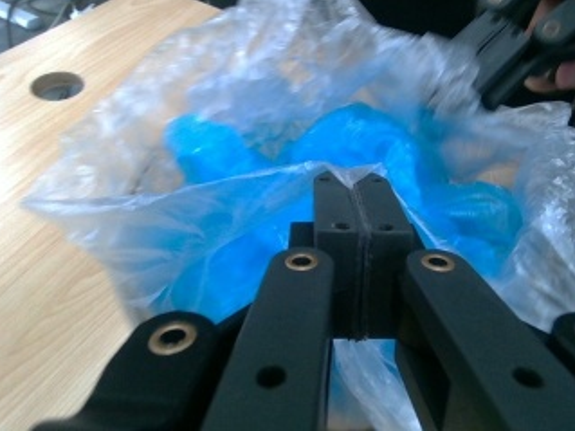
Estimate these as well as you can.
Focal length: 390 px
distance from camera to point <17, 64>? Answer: 44.8 cm.
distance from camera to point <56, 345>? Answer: 27.9 cm.
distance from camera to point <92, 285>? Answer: 30.6 cm.
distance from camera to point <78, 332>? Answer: 28.5 cm.
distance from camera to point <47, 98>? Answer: 42.5 cm.
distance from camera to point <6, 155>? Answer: 37.1 cm.
